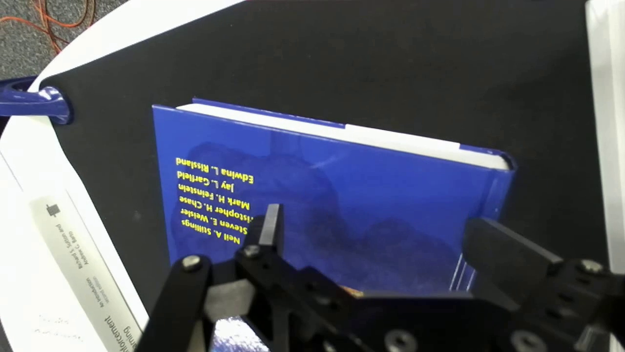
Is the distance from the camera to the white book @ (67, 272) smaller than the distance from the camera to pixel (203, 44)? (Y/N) N
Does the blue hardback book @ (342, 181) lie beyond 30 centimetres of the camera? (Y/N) N
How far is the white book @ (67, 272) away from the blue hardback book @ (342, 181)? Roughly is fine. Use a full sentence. A straight line from the white book @ (67, 272) to the blue hardback book @ (342, 181) would be 30 centimetres long.
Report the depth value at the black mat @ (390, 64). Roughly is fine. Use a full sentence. The camera sees the black mat @ (390, 64) at a depth of 17 centimetres.
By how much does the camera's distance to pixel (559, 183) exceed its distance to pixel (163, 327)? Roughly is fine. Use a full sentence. Pixel (559, 183) is farther from the camera than pixel (163, 327) by 8 centimetres.
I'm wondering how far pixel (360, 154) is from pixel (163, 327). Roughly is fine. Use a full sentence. The vector from pixel (163, 327) to pixel (360, 154) has a length of 11 centimetres.
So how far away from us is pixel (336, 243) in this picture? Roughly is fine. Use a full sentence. Looking through the camera, pixel (336, 243) is about 18 centimetres away.
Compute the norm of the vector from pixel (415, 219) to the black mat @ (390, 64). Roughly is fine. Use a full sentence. In the real scene, pixel (415, 219) and the black mat @ (390, 64) are separated by 8 centimetres, point to point.
